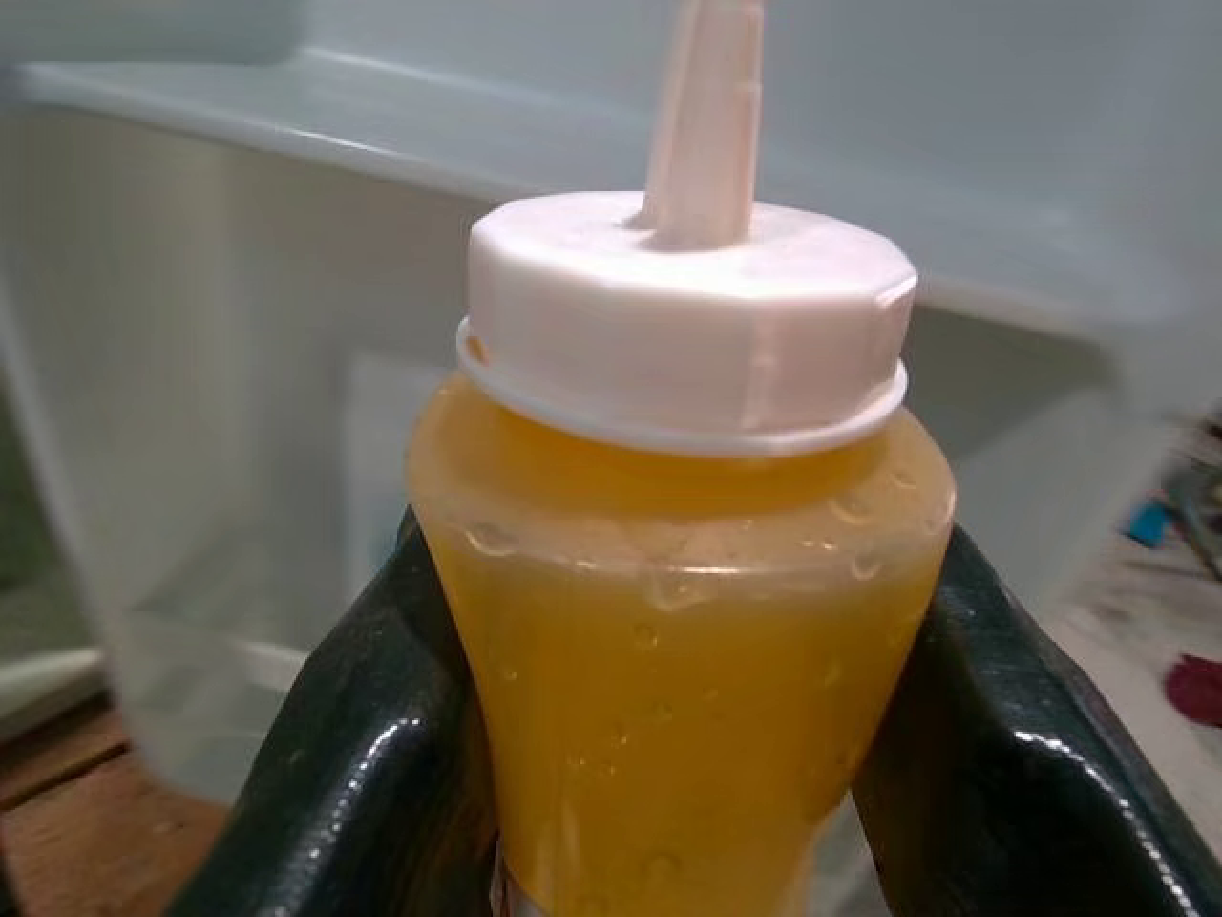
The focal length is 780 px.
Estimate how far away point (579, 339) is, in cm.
5.6
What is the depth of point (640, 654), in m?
0.055
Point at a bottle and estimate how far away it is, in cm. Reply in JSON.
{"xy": [684, 501], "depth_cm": 5.6}
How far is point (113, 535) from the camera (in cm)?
28.5
